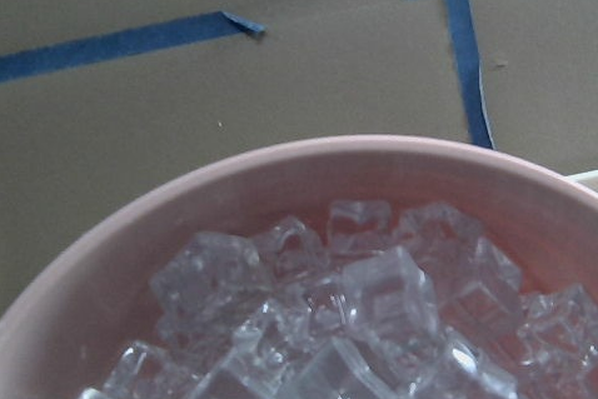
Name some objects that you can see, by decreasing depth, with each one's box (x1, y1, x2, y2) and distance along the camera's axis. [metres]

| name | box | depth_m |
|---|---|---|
| clear plastic ice cube | [251, 216, 328, 285] | 0.169 |
| clear plastic ice cube | [327, 200, 392, 259] | 0.168 |
| clear plastic ice cube | [228, 300, 308, 396] | 0.166 |
| clear plastic ice cube | [342, 246, 443, 381] | 0.166 |
| clear plastic ice cube | [150, 231, 270, 321] | 0.164 |

